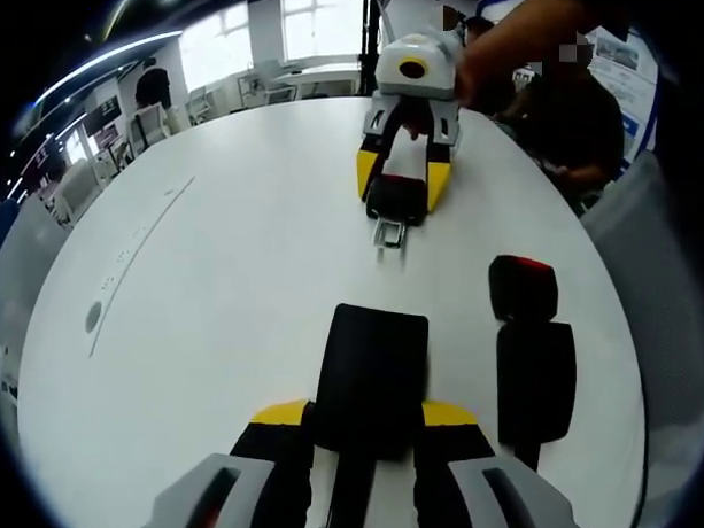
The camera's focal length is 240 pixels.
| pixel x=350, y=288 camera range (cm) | 16.8 |
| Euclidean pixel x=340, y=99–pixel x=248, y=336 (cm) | 63.8 |
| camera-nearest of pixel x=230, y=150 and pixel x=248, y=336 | pixel x=248, y=336 |
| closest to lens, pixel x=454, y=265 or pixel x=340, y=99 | pixel x=454, y=265 |
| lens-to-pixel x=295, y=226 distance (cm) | 21.2 |
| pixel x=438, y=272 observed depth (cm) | 17.4 |
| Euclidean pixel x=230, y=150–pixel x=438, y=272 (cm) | 39.7 |
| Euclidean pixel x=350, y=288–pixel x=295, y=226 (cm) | 8.3 |
